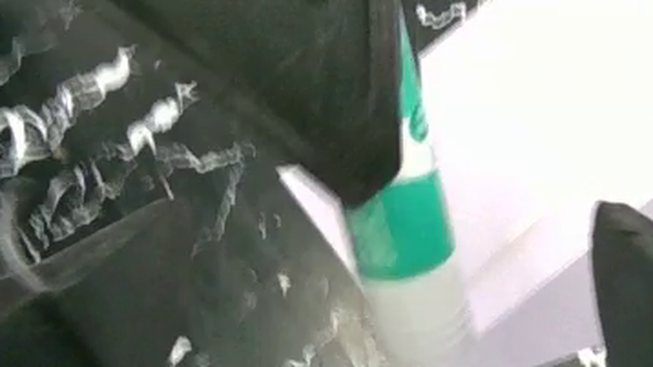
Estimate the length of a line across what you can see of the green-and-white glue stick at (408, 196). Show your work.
Actual size ≈ 1.6 cm
Endpoints: (353, 208), (442, 189)
Size in pixels = sqrt((442 - 353)^2 + (208 - 189)^2) = 91 px
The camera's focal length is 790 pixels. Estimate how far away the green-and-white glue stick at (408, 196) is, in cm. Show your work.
Distance = focal length * actual size / size in pixels = 790 * 1.6 / 91 = 13.9 cm
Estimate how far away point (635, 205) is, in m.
0.336
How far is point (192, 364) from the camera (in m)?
0.357
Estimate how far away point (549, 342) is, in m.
0.335
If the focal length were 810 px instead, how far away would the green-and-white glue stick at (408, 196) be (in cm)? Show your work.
Distance = focal length * actual size / size in pixels = 810 * 1.6 / 91 = 14.2 cm
